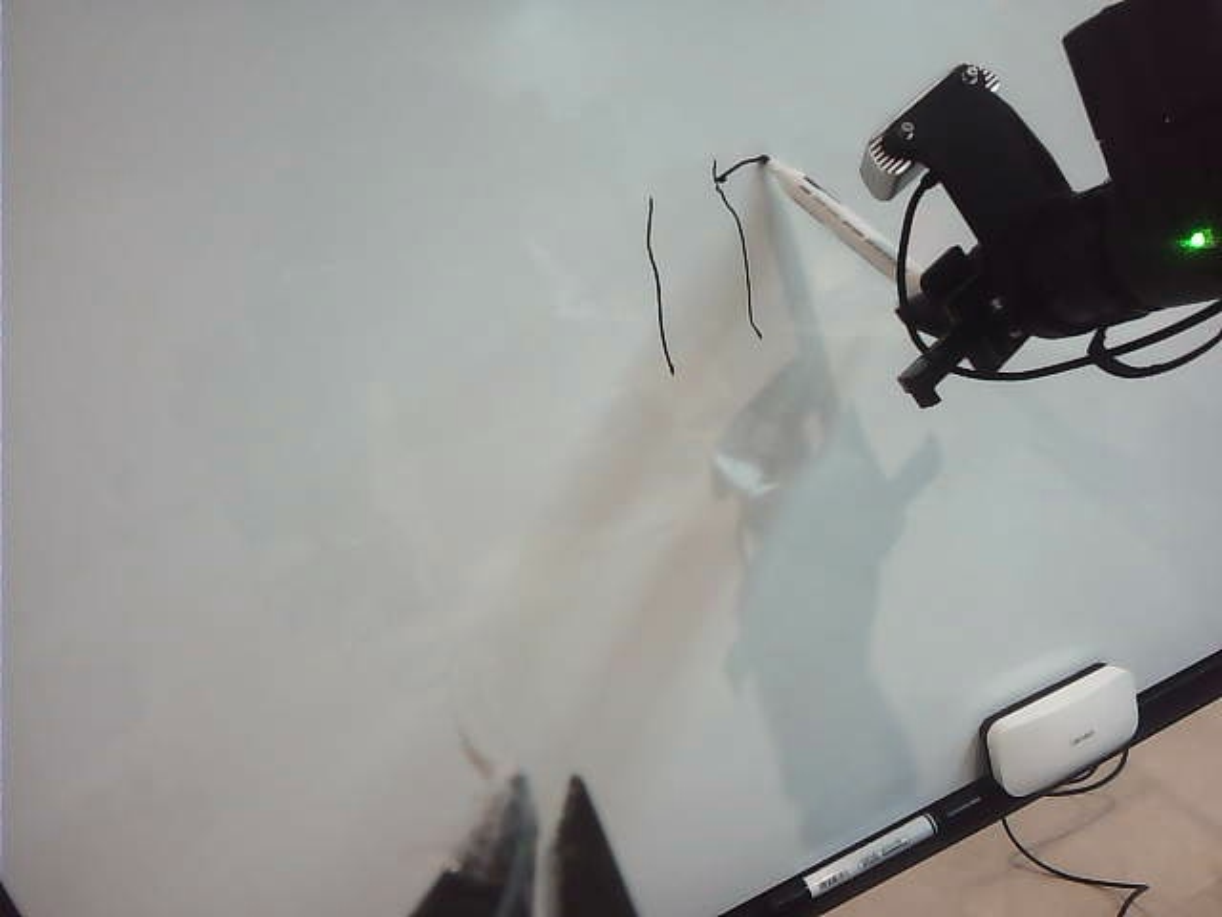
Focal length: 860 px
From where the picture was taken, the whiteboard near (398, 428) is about 48cm away.
